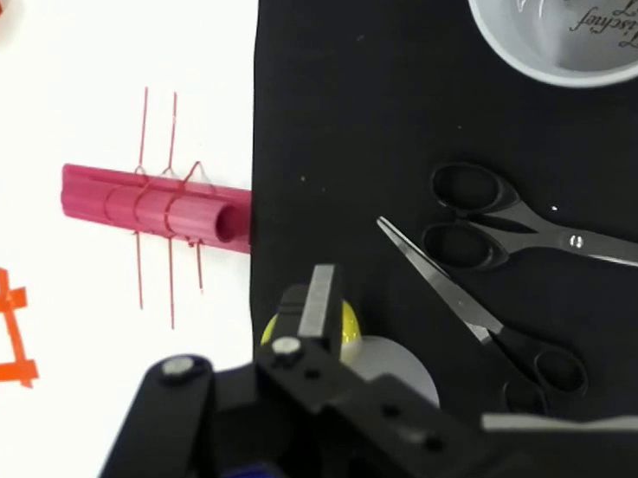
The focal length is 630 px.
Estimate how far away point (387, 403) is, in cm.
9.6
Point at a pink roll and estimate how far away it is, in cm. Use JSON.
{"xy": [151, 205], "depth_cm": 43.0}
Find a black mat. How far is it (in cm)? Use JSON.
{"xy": [341, 119], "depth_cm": 38.1}
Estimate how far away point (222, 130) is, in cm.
42.8
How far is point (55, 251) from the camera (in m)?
0.52
